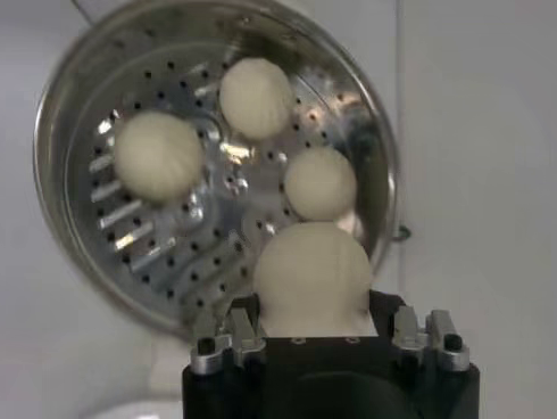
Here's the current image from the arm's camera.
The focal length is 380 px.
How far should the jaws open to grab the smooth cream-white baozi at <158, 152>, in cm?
About 7.2 cm

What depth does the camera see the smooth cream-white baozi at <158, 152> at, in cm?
About 30.8 cm

